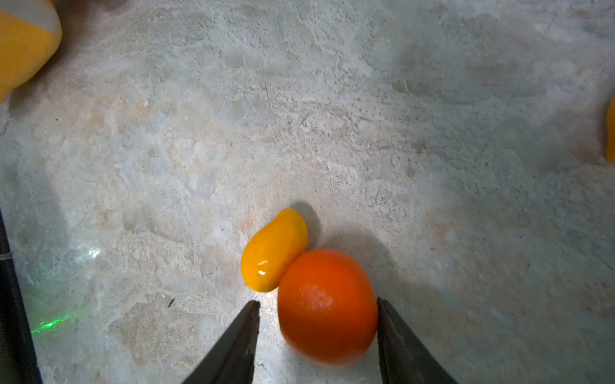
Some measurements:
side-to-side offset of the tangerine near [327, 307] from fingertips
Estimate: 5 millimeters right.
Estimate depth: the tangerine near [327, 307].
Roughly 79 millimeters from the viewpoint.
